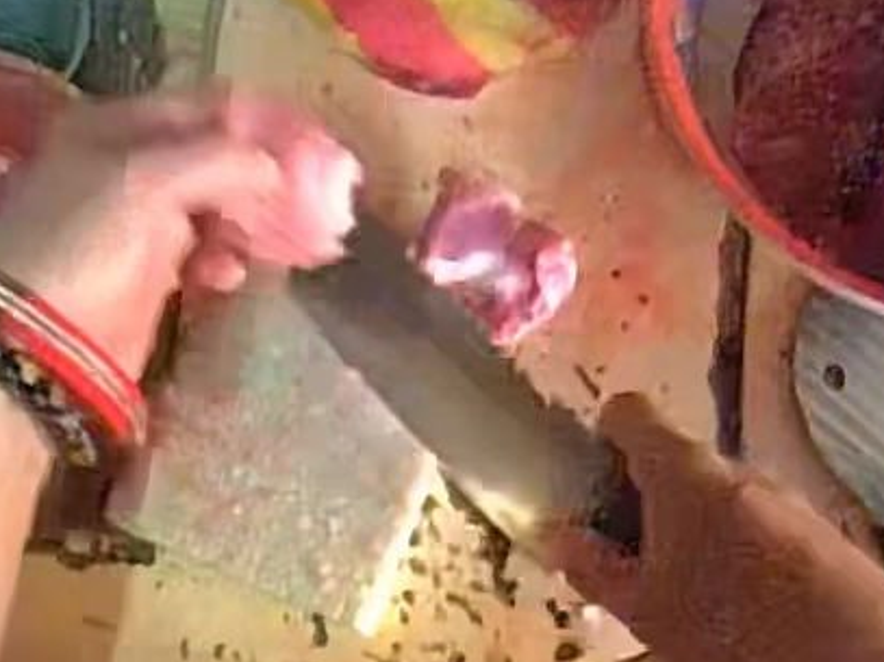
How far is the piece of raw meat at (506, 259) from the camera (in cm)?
48.6
